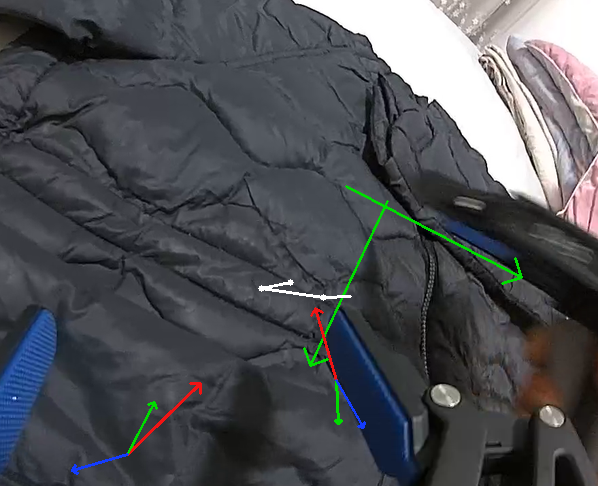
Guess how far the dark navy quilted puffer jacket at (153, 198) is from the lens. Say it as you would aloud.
sixteen centimetres

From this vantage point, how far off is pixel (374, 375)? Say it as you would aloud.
nine centimetres

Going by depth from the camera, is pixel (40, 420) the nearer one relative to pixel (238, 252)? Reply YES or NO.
YES

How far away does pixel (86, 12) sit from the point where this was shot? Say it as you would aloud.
sixteen centimetres

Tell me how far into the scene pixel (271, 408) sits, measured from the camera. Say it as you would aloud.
fifteen centimetres

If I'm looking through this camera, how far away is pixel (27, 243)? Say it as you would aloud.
eleven centimetres

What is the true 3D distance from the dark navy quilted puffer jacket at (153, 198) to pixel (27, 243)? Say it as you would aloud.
six centimetres

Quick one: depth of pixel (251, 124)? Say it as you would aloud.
twenty-two centimetres

